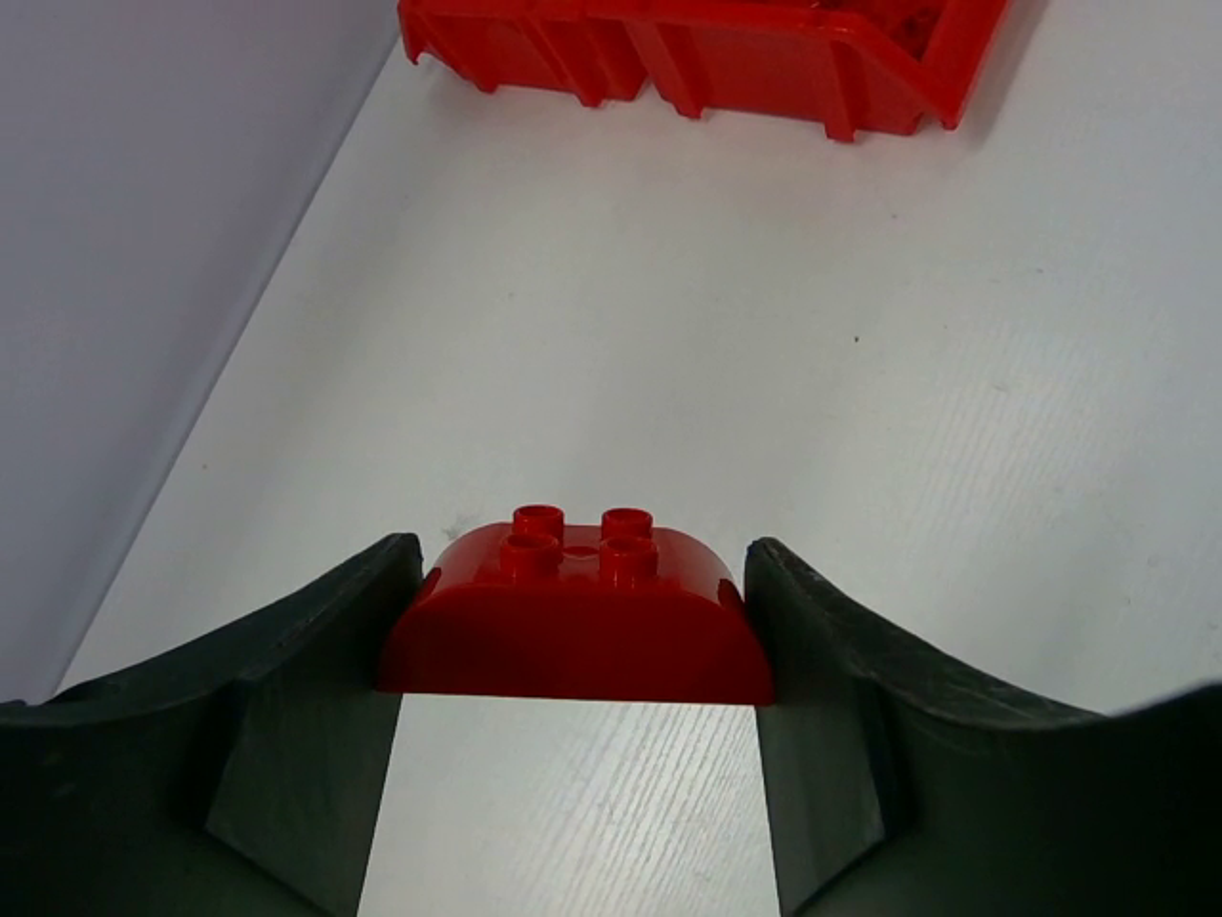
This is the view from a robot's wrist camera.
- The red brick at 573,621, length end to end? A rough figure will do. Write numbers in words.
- five centimetres
